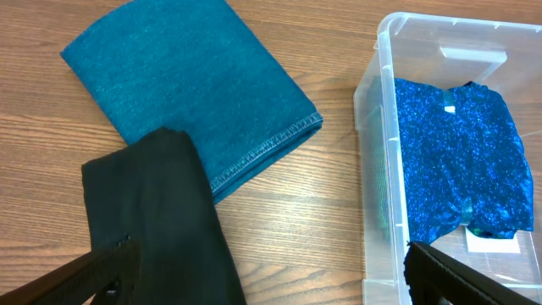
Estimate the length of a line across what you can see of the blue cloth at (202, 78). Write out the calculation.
True size ≈ 21.9 cm
Edge pixels: (128, 142), (253, 35)
Size in the image = √((253 - 128)² + (142 - 35)²) = 165 px
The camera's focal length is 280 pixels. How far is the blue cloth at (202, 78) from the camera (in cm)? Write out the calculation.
Depth = focal length · true size / size in the image = 280 · 21.9 / 165 = 37.2 cm
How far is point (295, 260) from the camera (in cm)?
35.0
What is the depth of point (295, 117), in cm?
34.4
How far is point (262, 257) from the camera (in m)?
0.35
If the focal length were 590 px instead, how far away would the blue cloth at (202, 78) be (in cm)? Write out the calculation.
Depth = focal length · true size / size in the image = 590 · 21.9 / 165 = 78.3 cm
